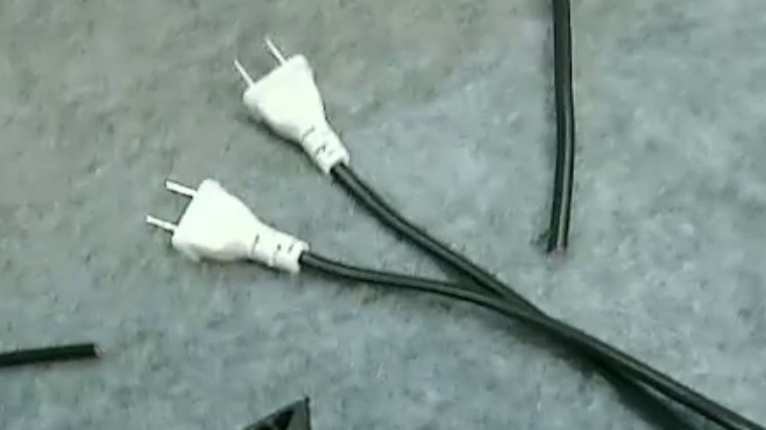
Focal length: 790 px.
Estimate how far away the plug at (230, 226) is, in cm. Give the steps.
True size ≈ 1.9 cm
Endpoints: (208, 259), (245, 206)
Apparent size = sqrt((245 - 208)^2 + (259 - 206)^2) = 65 px
Depth = focal length * true size / apparent size = 790 * 1.9 / 65 = 23.1 cm
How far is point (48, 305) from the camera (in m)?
0.25
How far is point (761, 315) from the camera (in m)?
0.19
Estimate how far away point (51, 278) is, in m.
0.26
